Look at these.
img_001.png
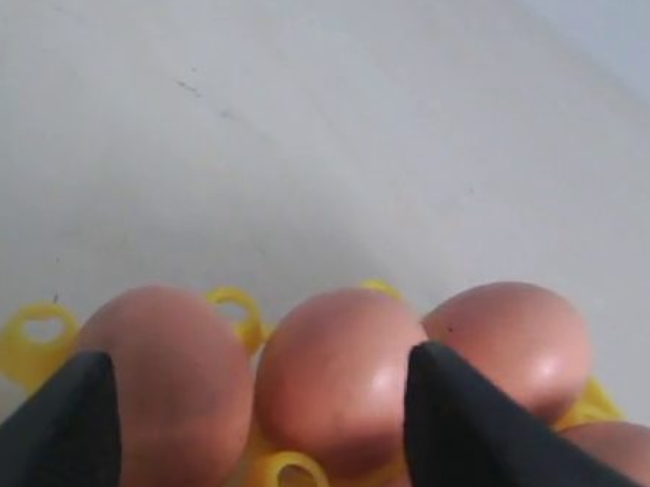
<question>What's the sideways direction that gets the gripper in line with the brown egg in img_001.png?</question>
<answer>left</answer>
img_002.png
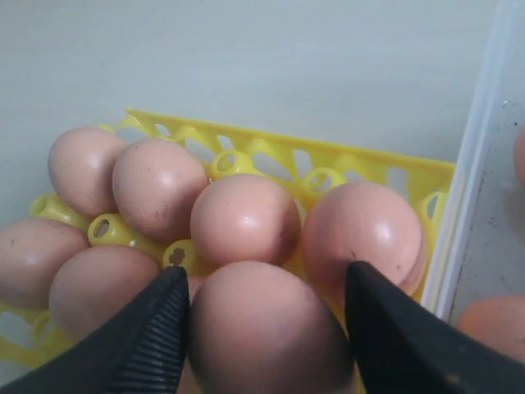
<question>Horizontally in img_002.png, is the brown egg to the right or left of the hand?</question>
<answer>left</answer>
